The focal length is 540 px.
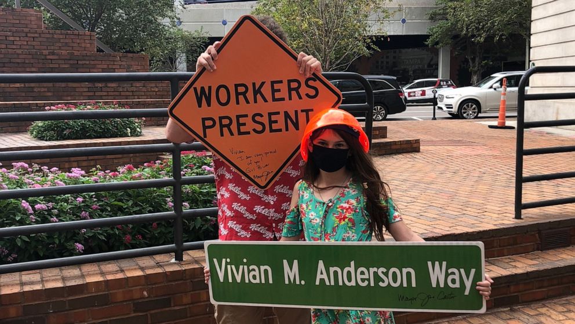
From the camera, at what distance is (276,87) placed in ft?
8.12

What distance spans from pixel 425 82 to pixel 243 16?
30.1 m

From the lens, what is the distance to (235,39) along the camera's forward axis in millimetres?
2408

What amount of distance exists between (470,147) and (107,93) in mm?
7905

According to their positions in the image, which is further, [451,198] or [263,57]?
[451,198]

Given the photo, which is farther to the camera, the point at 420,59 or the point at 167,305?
the point at 420,59

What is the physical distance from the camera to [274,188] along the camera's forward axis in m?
2.50

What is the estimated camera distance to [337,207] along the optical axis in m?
2.18

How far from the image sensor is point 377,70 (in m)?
44.4

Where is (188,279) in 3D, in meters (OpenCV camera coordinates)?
(-0.63, 0.74, 3.44)

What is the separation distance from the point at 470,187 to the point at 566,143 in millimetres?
5392

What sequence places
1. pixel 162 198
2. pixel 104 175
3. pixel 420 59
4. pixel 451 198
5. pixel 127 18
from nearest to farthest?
pixel 162 198 → pixel 104 175 → pixel 451 198 → pixel 127 18 → pixel 420 59

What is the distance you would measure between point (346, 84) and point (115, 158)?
10814mm

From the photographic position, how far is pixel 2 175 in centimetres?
445

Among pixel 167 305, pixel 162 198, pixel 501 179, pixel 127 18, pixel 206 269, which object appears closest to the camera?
pixel 206 269

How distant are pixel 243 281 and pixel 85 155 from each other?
162 cm

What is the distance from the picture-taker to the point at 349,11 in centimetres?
1468

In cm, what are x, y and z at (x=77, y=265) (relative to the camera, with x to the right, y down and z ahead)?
(-133, 65, 344)

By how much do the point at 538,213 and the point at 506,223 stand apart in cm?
58

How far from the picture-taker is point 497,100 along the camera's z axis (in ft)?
63.5

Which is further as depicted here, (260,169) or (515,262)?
(515,262)

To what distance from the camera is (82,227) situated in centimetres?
325

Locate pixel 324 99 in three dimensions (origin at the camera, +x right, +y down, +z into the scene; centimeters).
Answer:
(17, -28, 248)
